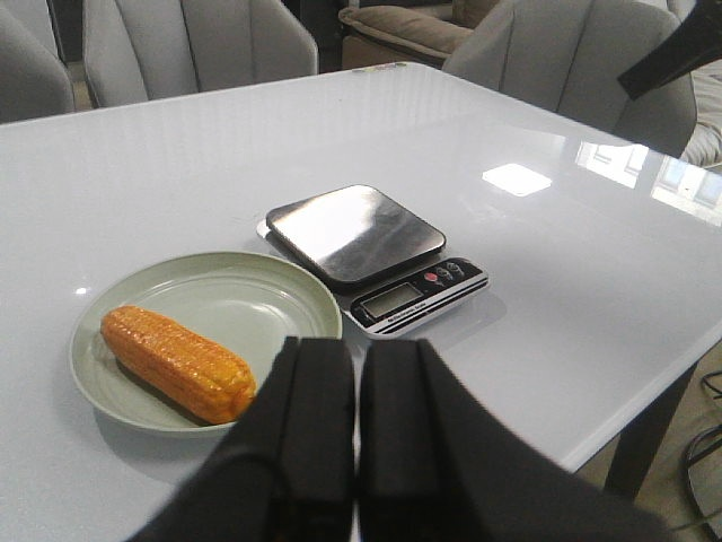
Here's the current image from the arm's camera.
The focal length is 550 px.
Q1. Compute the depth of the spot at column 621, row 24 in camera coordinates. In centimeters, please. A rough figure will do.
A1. 106 centimeters

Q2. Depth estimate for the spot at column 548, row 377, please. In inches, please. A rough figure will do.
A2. 18 inches

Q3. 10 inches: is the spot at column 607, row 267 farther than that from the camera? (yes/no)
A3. yes

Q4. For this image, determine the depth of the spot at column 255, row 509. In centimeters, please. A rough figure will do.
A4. 6 centimeters

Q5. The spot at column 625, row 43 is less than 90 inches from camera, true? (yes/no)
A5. yes

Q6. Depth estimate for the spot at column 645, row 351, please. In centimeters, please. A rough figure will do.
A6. 48 centimeters

